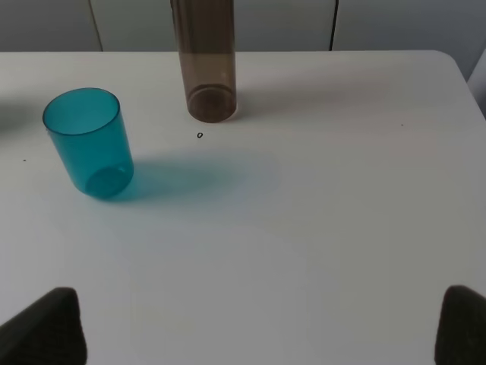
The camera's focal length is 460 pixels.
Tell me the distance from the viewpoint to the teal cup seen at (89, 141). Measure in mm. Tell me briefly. From the lens, the teal cup seen at (89, 141) is about 421 mm away.
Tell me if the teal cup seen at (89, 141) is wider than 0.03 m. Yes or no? yes
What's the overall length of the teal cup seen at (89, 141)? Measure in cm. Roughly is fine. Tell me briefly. From one end to the other, the teal cup seen at (89, 141) is roughly 11 cm.
